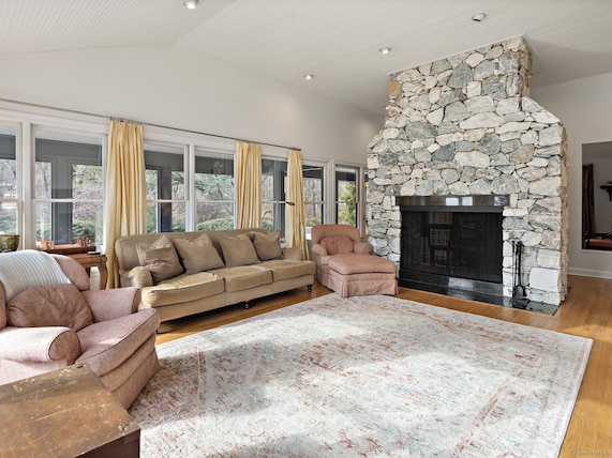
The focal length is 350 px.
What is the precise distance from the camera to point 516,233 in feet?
15.6

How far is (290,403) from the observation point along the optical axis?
2.14 meters

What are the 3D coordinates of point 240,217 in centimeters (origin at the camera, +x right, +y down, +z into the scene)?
(-101, -17, 542)

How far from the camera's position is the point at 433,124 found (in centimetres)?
545

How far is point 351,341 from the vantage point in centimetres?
314

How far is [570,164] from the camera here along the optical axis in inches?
249

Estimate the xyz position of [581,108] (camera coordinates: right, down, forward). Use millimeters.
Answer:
(4729, -2072, 6122)

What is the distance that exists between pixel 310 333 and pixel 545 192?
350 centimetres

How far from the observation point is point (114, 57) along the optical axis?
4063mm

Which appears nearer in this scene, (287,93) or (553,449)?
(553,449)

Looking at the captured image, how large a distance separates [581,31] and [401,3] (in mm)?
2440

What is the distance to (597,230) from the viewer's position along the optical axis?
645cm

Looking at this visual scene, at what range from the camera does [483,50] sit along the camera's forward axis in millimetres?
4863

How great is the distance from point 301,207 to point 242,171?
53.3 inches

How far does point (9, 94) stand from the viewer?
3.39 metres

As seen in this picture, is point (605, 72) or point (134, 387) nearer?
point (134, 387)

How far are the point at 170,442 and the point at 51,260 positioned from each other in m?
1.68

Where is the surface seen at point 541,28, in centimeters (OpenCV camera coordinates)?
(284, -242, 428)

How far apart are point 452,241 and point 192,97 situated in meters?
4.37

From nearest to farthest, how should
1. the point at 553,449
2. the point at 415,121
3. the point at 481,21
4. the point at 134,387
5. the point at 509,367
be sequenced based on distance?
the point at 553,449, the point at 134,387, the point at 509,367, the point at 481,21, the point at 415,121

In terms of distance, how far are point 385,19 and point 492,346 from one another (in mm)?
3642

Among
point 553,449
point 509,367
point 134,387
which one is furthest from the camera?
point 509,367

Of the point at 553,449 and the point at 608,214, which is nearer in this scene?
the point at 553,449
